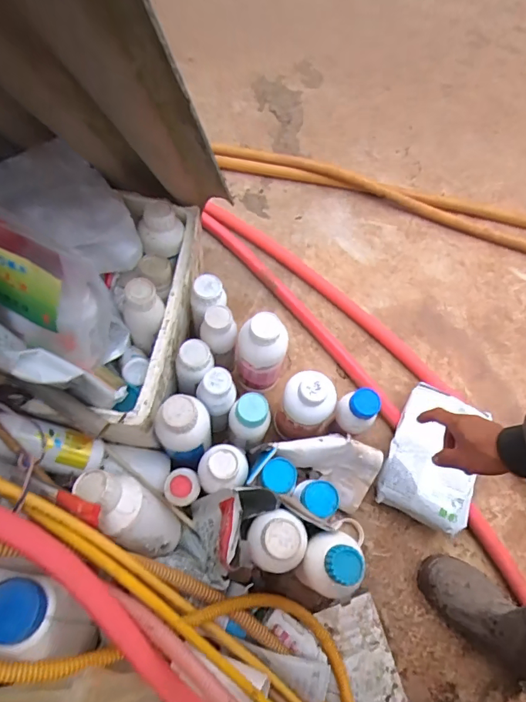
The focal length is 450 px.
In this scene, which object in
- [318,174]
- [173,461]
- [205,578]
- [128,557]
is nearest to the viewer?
[128,557]

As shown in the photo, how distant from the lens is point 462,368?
3.255 feet

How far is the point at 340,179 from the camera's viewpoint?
119.7 cm

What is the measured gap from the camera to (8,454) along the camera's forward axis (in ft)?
2.026

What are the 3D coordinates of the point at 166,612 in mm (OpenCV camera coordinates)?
(-128, 348, 595)

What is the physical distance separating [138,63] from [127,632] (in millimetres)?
654

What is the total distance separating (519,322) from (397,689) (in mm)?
777

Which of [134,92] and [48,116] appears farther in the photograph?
[48,116]

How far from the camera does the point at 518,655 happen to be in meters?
0.689

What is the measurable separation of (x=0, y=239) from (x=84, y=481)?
0.325 metres

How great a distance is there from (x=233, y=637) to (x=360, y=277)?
2.525ft

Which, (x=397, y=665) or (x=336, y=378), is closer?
(x=397, y=665)

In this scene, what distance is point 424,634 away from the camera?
0.786 meters

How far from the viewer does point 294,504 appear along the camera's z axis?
2.208 feet

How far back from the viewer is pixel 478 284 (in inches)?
42.39

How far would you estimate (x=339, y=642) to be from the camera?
30.14 inches

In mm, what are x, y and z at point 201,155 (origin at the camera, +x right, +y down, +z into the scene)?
(-94, -297, 682)

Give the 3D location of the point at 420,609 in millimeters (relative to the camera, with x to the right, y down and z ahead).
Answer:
(281, 460, 799)

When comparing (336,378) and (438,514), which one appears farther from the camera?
(336,378)

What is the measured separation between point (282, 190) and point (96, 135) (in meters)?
0.609

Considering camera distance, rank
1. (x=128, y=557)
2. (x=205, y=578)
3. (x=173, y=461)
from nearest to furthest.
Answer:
(x=128, y=557) → (x=205, y=578) → (x=173, y=461)

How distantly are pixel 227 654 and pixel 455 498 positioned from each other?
468mm

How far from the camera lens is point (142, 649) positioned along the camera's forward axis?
55.5 centimetres
